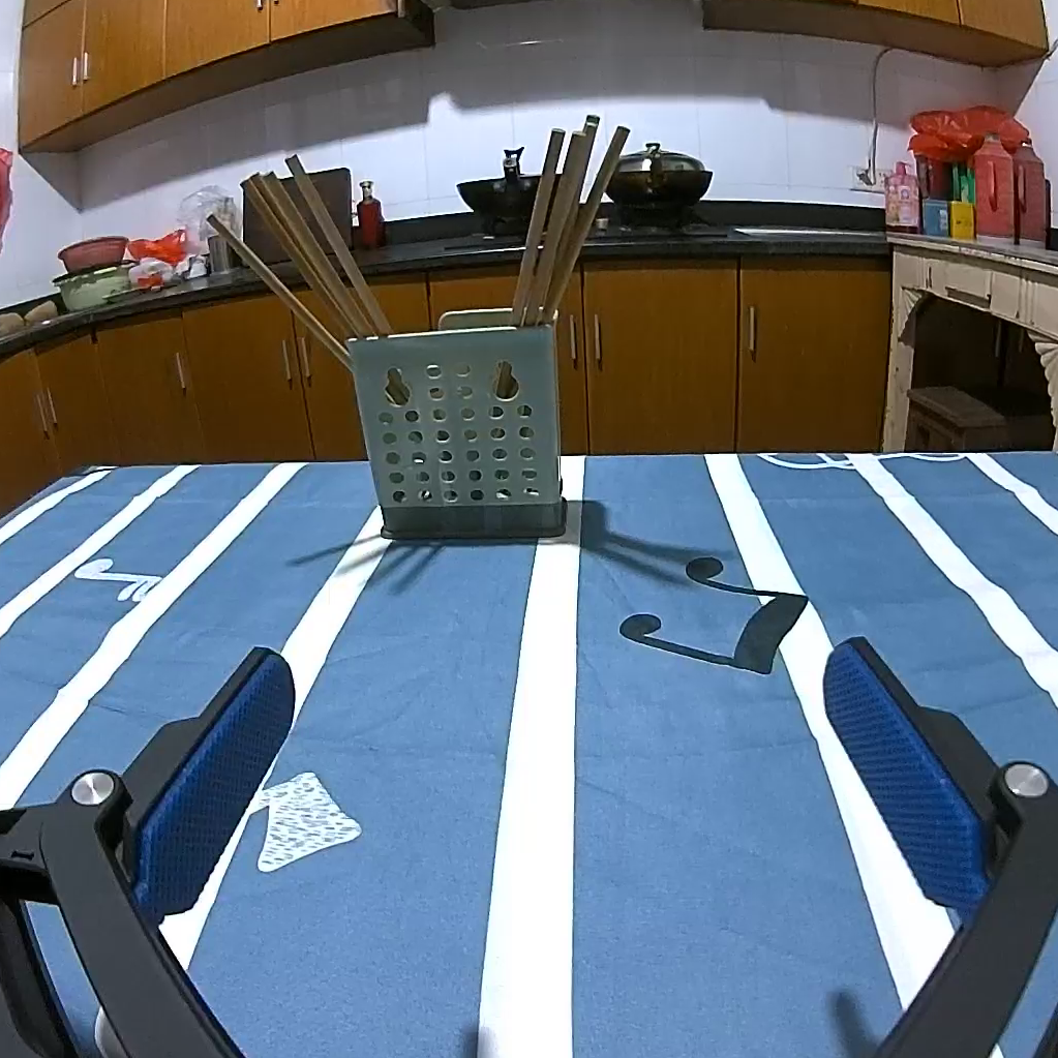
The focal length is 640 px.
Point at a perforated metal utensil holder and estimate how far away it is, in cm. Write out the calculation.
Position in the image: (460, 431)
Opposite edges: (364, 433), (557, 420)
Span in pixels = √((557 - 364)² + (433 - 420)²) = 193 px
Physical span ≈ 12.9 cm
Depth = focal length · physical span / span in pixels = 640 · 12.9 / 193 = 42.8 cm
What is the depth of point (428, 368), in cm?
38.9
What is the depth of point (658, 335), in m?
1.53
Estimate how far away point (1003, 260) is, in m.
0.87
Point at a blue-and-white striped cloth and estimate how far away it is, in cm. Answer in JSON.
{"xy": [541, 870], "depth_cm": 19.6}
